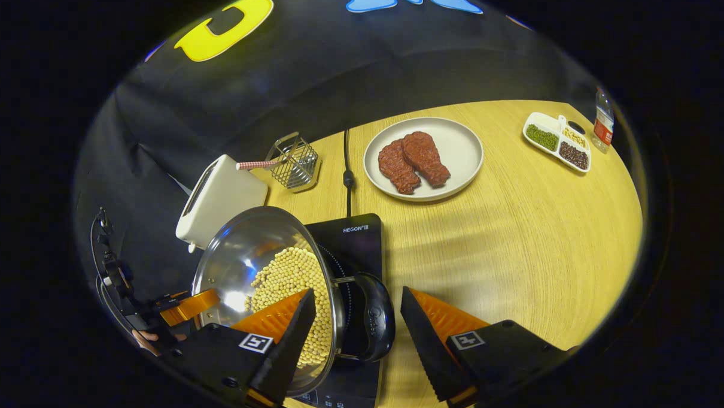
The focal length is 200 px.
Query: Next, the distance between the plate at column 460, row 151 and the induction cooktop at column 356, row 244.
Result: About 258 millimeters apart.
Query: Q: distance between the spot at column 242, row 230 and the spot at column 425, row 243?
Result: It comes to 259 millimeters.
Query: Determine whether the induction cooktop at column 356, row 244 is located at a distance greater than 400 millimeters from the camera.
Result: no
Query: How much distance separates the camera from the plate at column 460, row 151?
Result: Around 302 millimeters.
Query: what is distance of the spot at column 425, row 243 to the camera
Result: Roughly 247 millimeters.
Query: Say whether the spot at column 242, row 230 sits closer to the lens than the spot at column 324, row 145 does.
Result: yes
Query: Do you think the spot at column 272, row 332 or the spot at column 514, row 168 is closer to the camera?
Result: It's the spot at column 272, row 332.
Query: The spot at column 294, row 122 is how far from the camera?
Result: Its depth is about 480 millimeters.
